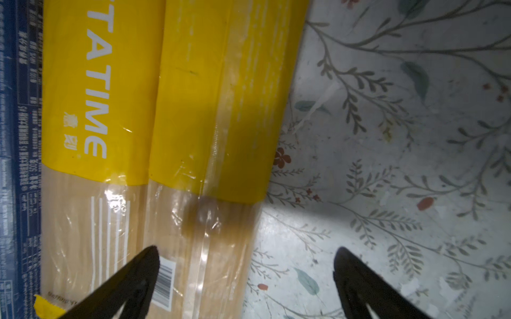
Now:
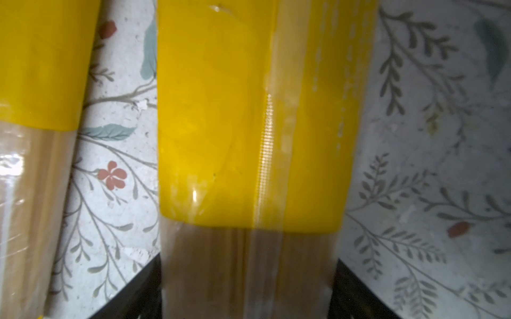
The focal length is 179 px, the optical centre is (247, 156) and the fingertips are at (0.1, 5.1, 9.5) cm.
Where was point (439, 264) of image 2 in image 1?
[417, 231]
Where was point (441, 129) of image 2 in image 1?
[394, 136]
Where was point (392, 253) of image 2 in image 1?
[380, 228]
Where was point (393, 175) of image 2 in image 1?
[368, 173]
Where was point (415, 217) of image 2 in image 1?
[391, 199]
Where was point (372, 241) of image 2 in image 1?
[363, 222]
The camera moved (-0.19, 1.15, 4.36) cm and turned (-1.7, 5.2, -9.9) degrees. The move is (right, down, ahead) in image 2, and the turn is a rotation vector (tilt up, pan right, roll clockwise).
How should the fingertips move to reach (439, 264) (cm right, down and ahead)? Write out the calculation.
Match in image 1: (417, 231)
Lens distortion: small
Corrected for the turn = (417, 231) rotated by (1.7, -5.2, 9.9) degrees = (373, 244)
Parallax in x = 373 - 439 = -66 px
Pixels from centre = 373 - 247 = 126 px
Depth = (focal length * move right - pixels from centre * move ahead) / parallax = (179 * (-0.19) - 126 * 4.36) / (-66) = (-34.01 - 549.36) / (-66) = -583.37 / (-66) = 8.8 cm
Right of the camera ≈ 9.5 cm
Down from the camera ≈ 5.0 cm
From the fingertips = (right, down, depth) - fingertips = (9.5, 5.0, 8.8) - (0.1, 5.1, 9.5) = (9.4, -0.1, -0.7) cm
Between the fingers? no
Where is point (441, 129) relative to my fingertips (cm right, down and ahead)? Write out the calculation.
Match in image 1: (394, 136)
Lens distortion: small
Corrected for the turn = (394, 136) rotated by (1.7, -5.2, 9.9) degrees = (370, 155)
Parallax in x = 370 - 441 = -71 px
Pixels from centre = 370 - 247 = 123 px
Depth = (focal length * move right - pixels from centre * move ahead) / parallax = (179 * (-0.19) - 123 * 4.36) / (-71) = (-34.01 - 536.28) / (-71) = -570.29 / (-71) = 8.0 cm
Right of the camera = (x - centre x) * depth / focal length = (441 - 247) * 8.0 / 179 = 8.7 cm
Down from the camera = (y - centre y) * depth / focal length = (129 - 156) * 8.0 / 179 = -1.2 cm
From the fingertips = (right, down, depth) - fingertips = (8.7, -1.2, 8.0) - (0.1, 5.1, 9.5) = (8.6, -6.3, -1.5) cm
Between the fingers? no
